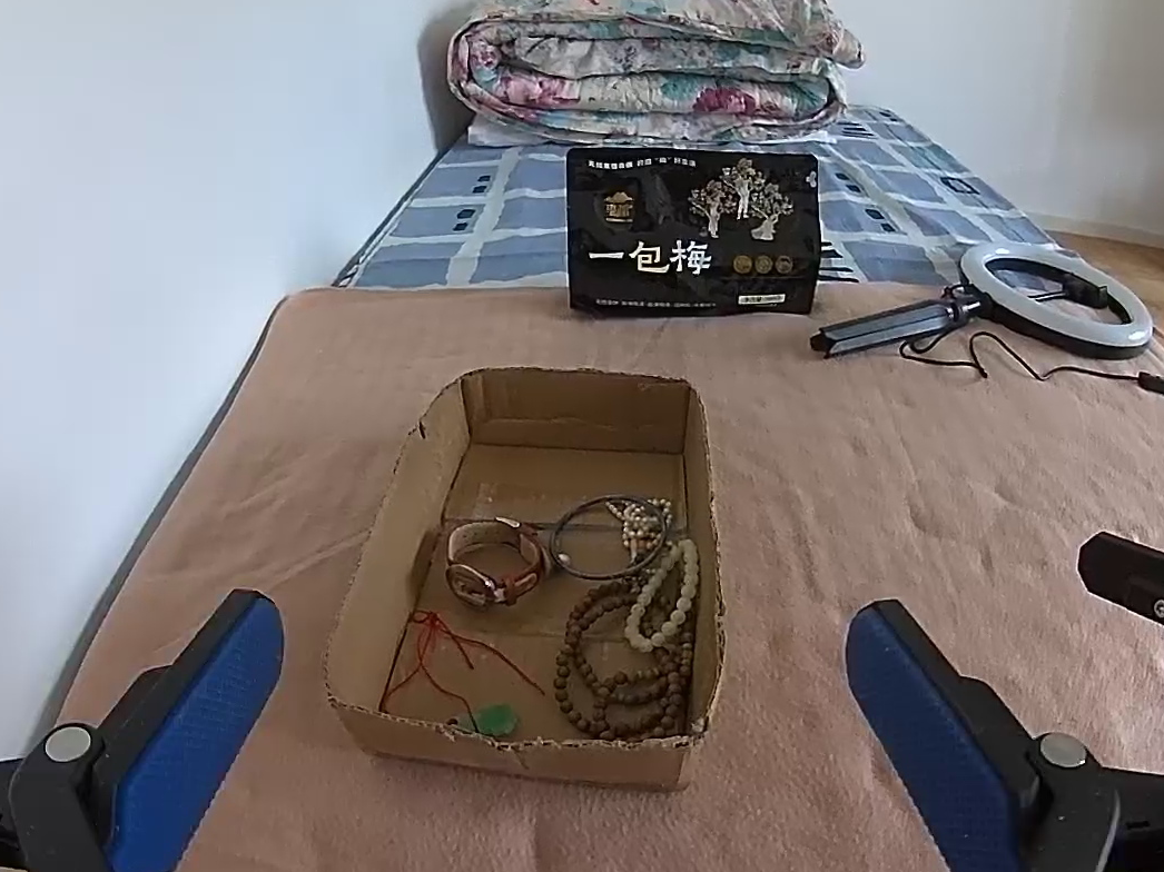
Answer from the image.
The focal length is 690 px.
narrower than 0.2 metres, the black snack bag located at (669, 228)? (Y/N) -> Y.
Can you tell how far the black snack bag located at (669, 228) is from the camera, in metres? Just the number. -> 0.598
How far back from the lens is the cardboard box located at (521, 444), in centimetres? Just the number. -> 48.8
